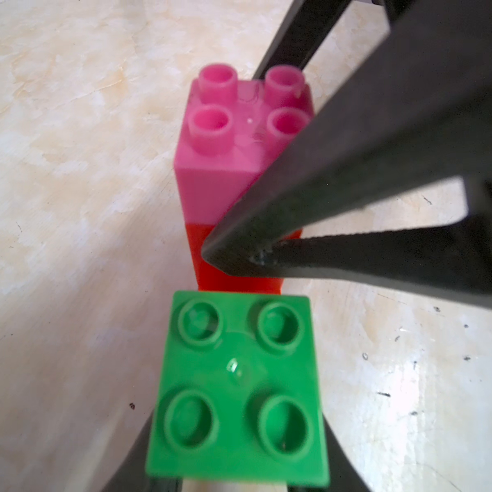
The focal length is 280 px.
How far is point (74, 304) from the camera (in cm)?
15.8
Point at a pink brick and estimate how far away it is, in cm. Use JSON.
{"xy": [244, 118], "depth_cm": 6.3}
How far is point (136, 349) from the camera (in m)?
0.146
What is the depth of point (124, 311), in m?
0.157
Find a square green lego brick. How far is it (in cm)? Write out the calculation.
Pixel: (239, 414)
Edge pixels: (160, 382), (318, 392)
Size in the image = sqrt((318 - 160)^2 + (392 - 382)^2) = 158 px
True size: about 3.2 cm
Depth = focal length * true size / size in the image = 280 * 3.2 / 158 = 5.7 cm
